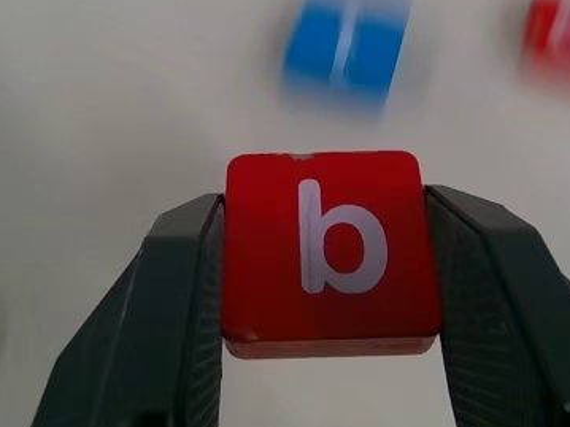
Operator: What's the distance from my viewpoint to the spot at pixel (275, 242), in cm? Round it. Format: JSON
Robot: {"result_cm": 10}
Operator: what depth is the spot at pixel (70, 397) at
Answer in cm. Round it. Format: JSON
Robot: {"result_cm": 6}
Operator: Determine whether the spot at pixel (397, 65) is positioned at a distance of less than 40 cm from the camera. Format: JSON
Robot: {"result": true}
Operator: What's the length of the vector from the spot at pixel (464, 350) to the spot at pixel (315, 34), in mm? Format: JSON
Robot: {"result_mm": 115}
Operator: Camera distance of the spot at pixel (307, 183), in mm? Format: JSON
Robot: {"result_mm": 102}
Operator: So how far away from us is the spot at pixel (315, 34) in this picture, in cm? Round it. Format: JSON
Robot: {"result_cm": 17}
